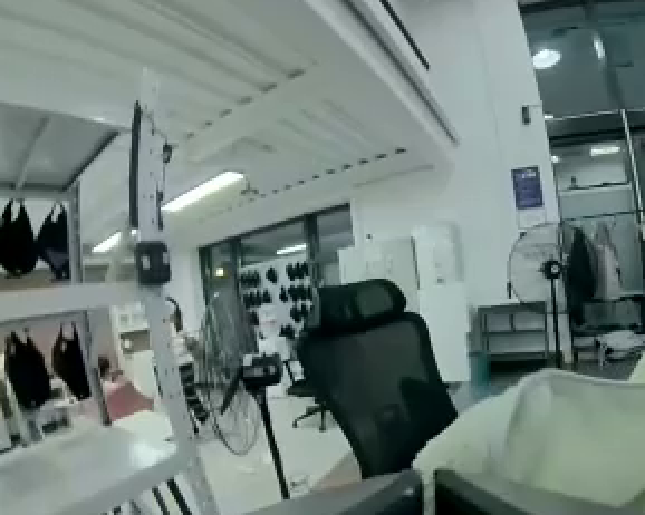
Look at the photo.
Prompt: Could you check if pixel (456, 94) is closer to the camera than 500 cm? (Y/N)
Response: Y

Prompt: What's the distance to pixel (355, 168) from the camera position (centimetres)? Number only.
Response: 415

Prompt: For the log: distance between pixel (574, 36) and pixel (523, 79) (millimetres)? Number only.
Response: 999

